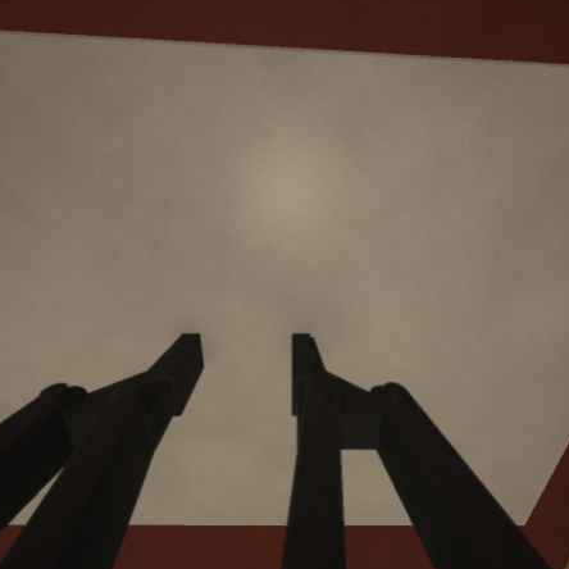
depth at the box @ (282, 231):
7.4 cm
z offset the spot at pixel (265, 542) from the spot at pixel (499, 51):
14.1 cm
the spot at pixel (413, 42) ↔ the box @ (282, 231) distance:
11.8 cm
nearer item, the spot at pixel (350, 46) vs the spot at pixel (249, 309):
The spot at pixel (249, 309)
